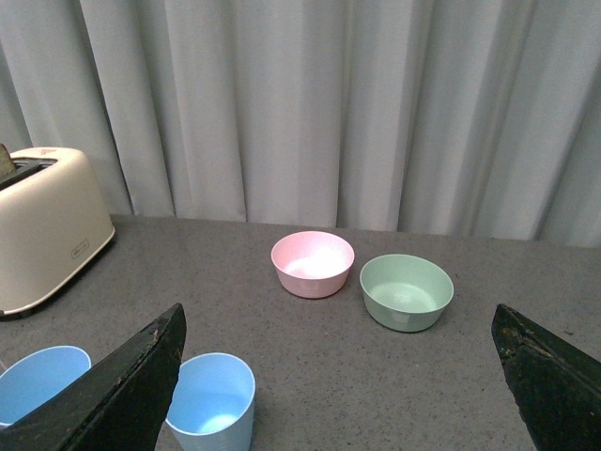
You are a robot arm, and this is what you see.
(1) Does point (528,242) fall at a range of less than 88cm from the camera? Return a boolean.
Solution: true
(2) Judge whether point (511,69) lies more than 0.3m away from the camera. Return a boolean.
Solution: true
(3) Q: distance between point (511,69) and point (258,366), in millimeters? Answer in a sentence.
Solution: In the real scene, point (511,69) and point (258,366) are separated by 562mm, point to point.
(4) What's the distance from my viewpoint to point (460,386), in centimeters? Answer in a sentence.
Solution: In this image, the depth of point (460,386) is roughly 39.8cm.
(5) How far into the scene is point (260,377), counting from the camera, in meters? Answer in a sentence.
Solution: Point (260,377) lies at roughly 0.409m from the camera.
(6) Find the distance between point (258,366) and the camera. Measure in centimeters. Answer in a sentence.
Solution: The estimated depth of point (258,366) from the camera is 42.2cm.
